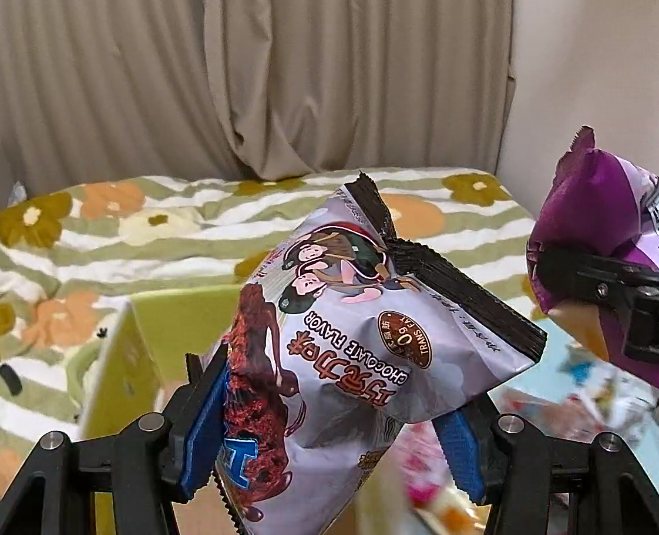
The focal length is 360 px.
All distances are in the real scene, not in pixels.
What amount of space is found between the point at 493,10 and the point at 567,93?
45.1cm

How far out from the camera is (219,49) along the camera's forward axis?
952 mm

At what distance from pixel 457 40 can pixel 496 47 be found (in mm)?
158

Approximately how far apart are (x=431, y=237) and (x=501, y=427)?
3.008ft

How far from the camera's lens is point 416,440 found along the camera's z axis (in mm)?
321

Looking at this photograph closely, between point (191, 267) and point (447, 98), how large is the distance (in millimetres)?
1135

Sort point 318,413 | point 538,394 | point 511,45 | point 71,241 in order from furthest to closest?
point 511,45
point 71,241
point 538,394
point 318,413

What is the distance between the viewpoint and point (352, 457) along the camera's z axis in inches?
3.46

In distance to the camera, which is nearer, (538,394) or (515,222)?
(538,394)

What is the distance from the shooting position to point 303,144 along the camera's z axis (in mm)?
1278

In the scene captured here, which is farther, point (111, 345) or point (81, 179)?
point (81, 179)

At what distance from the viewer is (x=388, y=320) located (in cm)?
8.1

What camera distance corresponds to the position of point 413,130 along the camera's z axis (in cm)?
136.2

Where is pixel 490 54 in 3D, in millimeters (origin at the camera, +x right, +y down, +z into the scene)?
(626, -824, 1128)

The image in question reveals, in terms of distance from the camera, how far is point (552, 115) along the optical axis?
98.3cm

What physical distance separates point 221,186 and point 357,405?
123.9 centimetres

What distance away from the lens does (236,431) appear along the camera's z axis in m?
0.089

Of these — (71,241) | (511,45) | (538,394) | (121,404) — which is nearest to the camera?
(121,404)

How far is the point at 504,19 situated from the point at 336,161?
902 millimetres

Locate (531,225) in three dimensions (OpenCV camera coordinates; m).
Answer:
(0.603, -0.123, 0.956)

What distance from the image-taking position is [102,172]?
122.0 cm

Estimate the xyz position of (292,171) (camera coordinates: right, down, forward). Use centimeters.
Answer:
(-12.9, -33.6, 123.8)
